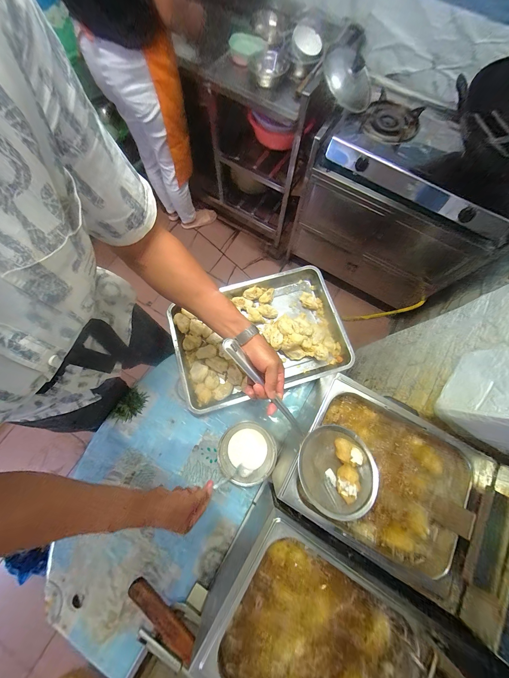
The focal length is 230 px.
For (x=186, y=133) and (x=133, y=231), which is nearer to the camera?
(x=133, y=231)

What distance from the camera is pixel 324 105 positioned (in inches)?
35.49

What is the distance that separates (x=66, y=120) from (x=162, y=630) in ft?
2.69

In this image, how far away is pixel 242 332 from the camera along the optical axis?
1.342 ft

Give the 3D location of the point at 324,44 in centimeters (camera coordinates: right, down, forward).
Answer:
(26.4, -110.6, 84.9)

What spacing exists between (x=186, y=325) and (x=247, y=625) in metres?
0.65

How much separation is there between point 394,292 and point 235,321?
3.817 feet

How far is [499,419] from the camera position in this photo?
0.38 m

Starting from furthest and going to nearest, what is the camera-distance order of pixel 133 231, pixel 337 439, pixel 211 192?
pixel 211 192 > pixel 337 439 > pixel 133 231

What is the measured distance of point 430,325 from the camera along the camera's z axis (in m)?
0.76

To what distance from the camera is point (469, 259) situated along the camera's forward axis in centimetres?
87.3

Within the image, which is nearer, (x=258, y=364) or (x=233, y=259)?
(x=258, y=364)

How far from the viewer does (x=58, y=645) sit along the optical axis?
1.06 meters

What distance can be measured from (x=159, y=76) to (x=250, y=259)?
93.8cm

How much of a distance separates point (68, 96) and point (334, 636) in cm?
82.6

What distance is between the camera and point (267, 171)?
1273mm

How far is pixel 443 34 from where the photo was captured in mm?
727

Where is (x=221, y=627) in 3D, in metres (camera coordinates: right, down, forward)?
(-0.059, 0.514, 0.402)

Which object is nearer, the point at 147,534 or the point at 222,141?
the point at 147,534

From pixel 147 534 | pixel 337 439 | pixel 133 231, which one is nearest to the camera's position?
pixel 133 231

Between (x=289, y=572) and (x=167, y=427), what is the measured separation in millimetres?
424

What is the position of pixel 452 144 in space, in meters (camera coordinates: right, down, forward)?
(0.861, -0.846, 0.981)

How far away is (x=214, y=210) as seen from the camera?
1620mm
